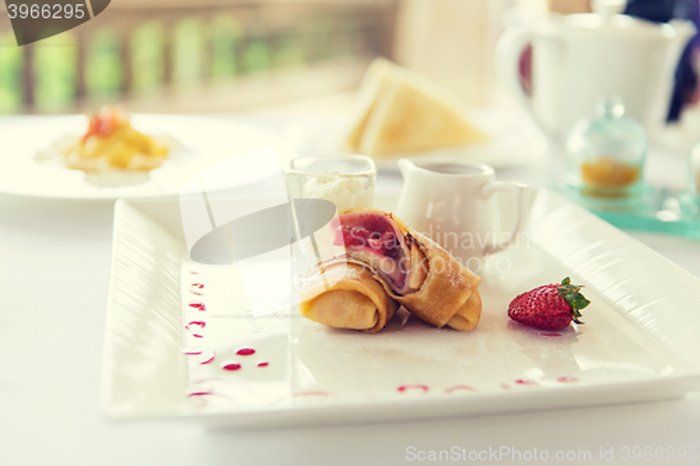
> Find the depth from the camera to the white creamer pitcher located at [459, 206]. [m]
0.598 m.
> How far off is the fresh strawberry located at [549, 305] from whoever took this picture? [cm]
51.0 cm.
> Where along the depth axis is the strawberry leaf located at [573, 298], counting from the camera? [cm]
51.6 cm.
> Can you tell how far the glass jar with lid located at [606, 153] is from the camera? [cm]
73.6 cm.
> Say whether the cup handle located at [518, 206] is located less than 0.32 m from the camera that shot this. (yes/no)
No.
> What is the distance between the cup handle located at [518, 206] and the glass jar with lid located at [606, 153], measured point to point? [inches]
6.6 in.
